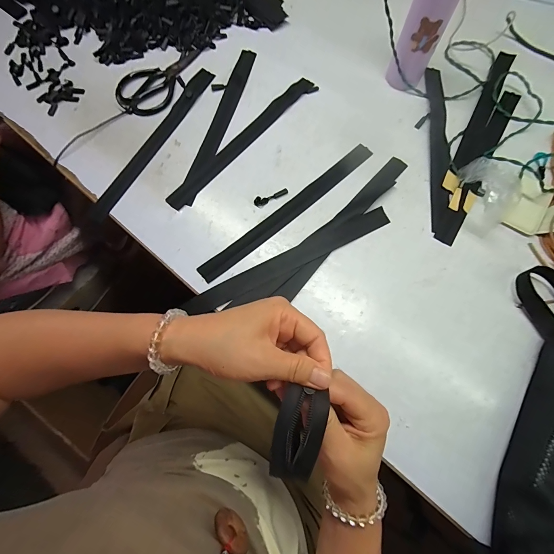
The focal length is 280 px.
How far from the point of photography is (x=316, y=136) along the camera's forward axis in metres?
0.50

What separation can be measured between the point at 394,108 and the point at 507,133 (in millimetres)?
200

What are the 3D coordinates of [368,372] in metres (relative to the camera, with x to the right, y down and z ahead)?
(0.125, 0.132, 0.387)

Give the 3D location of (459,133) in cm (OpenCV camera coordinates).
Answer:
(32.0, -25.1, 49.3)

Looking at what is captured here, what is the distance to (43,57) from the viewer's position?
547 mm

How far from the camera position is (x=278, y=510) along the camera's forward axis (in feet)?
1.12

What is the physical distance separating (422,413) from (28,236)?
2.572 ft

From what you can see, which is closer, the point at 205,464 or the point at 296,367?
the point at 296,367

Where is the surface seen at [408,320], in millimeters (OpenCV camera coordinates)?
(192, 63, 411)

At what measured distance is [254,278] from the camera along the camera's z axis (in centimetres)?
42.1

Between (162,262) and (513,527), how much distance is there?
53.3 centimetres

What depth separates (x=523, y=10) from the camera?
578 millimetres

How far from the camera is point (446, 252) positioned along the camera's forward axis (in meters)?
0.43

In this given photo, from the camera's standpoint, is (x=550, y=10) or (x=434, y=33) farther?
(x=550, y=10)

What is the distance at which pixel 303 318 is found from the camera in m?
0.23

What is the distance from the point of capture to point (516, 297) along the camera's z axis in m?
0.41

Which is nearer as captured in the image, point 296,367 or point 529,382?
point 296,367

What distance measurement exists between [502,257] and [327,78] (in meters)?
0.44

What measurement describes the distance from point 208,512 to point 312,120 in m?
0.58

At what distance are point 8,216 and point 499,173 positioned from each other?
888mm

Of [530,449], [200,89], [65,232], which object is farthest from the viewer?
[65,232]

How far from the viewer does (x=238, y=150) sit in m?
0.49

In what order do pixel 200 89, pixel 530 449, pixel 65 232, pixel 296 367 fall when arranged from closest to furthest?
pixel 296 367
pixel 530 449
pixel 200 89
pixel 65 232
